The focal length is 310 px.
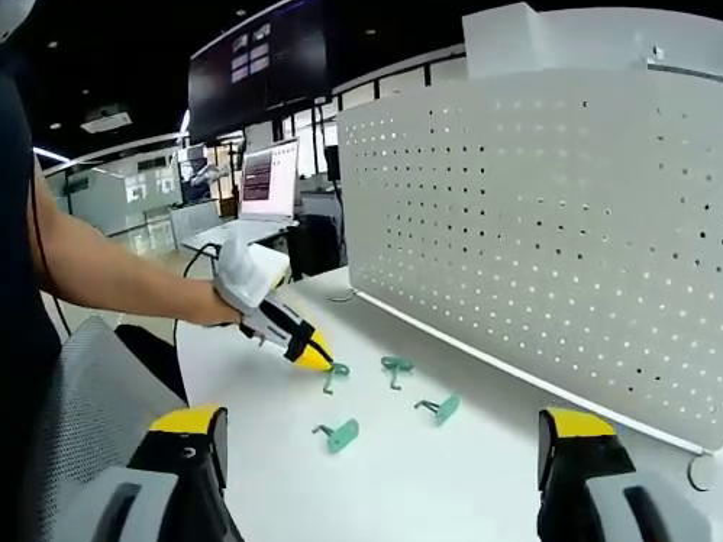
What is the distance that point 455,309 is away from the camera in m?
0.425

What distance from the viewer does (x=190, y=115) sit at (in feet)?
2.763

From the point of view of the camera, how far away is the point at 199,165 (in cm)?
469.3

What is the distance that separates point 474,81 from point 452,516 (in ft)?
1.478

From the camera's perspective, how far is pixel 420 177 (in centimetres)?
41.2

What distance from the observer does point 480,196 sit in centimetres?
34.1

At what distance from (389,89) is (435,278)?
462.4 cm

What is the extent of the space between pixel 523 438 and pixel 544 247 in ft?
0.688

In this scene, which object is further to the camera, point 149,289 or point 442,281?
point 442,281

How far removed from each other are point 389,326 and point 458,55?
3.940 meters

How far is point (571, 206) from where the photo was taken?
9.83 inches

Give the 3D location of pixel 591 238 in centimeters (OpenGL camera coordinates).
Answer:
(22.6, 3.2, -23.9)

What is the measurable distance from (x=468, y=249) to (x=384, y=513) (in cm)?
31.9

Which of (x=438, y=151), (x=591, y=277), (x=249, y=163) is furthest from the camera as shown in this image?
(x=249, y=163)

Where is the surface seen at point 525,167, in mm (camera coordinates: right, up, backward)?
(174, 111, -281)

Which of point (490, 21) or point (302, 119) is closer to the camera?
point (490, 21)

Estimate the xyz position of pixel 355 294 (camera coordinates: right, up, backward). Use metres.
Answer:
(-0.012, -0.050, -0.645)

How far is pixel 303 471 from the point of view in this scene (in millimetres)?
255

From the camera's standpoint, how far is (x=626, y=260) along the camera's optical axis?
8.29 inches

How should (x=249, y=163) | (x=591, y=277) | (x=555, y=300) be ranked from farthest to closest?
(x=249, y=163)
(x=555, y=300)
(x=591, y=277)

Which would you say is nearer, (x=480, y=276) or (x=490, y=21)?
(x=480, y=276)

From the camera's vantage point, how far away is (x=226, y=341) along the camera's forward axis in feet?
1.632

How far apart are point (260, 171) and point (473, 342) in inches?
32.47
